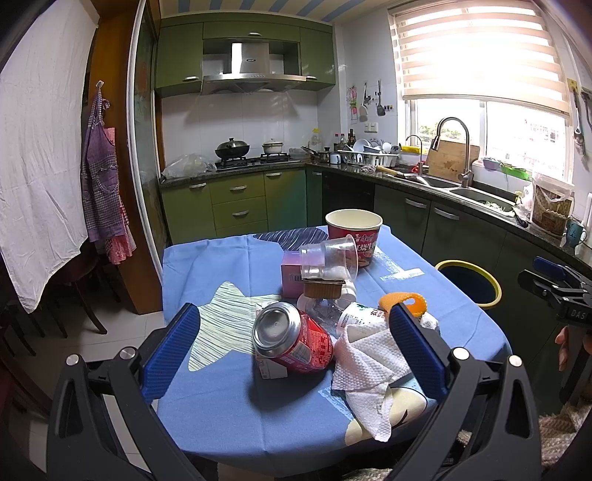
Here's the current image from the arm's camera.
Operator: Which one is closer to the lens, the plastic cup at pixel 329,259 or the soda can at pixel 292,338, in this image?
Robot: the soda can
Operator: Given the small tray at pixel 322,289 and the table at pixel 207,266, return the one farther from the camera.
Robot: the table
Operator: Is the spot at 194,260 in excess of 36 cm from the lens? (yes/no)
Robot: yes
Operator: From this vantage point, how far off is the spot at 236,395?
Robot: approx. 24.3 cm
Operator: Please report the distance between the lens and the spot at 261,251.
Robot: approx. 58.9 cm
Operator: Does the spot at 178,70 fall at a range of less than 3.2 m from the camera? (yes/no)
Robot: yes
